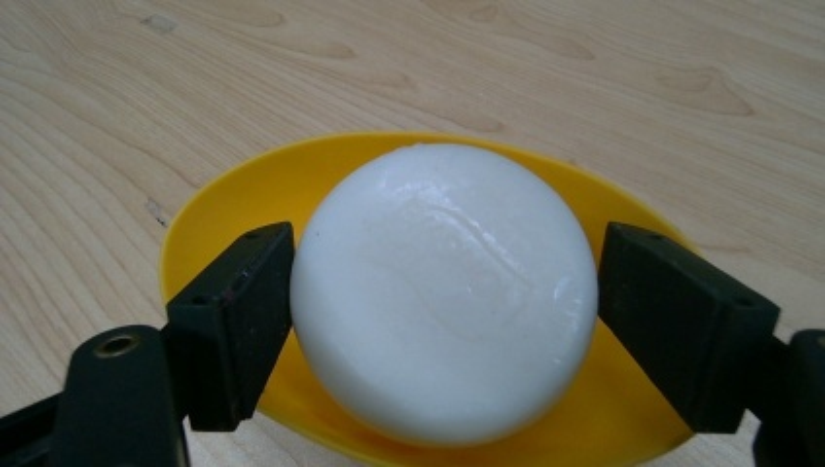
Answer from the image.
Going straight from the yellow bowl at (285, 176) to the white ball at (444, 271) covers 50 mm.
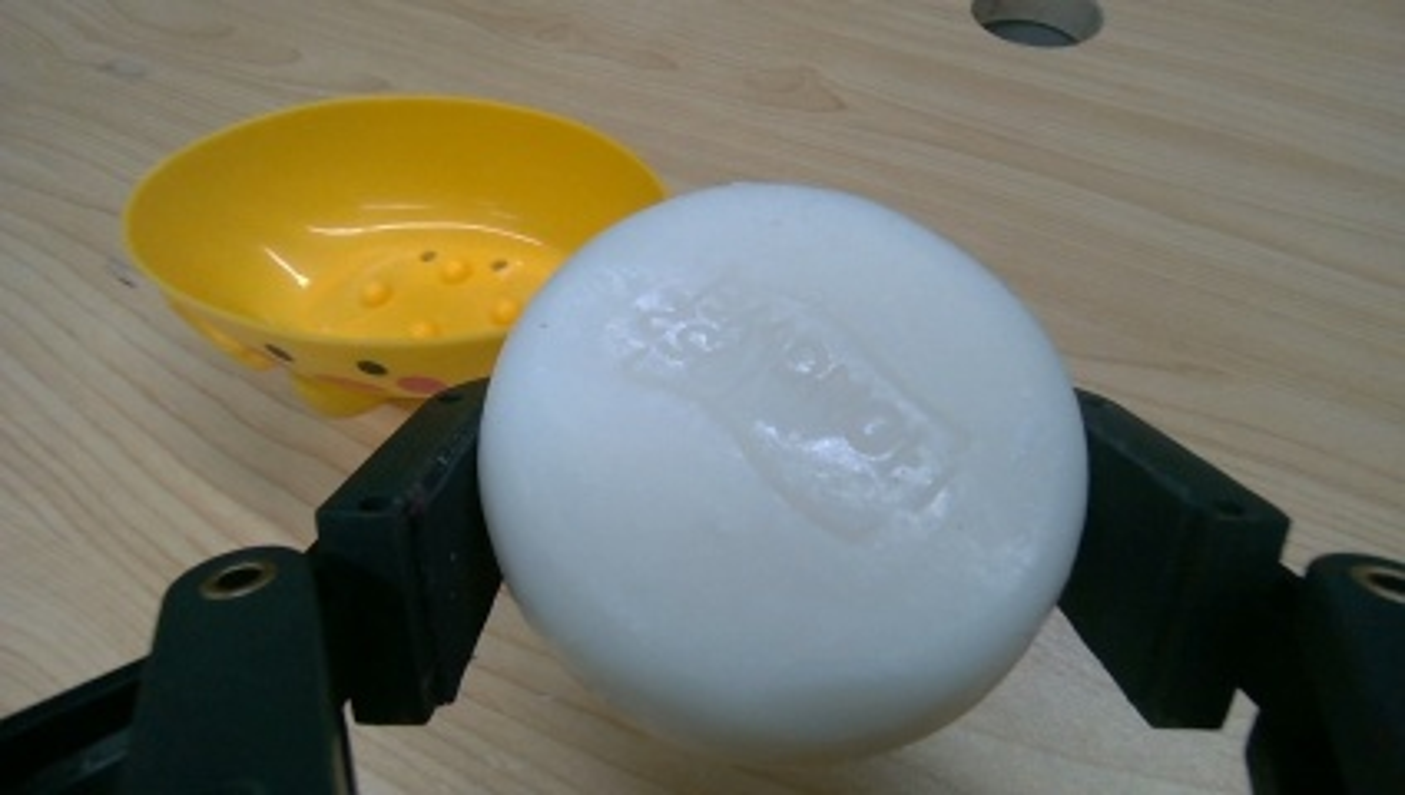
Going straight from the yellow bowl at (352, 233) to the soap at (783, 458) covers 167 mm.
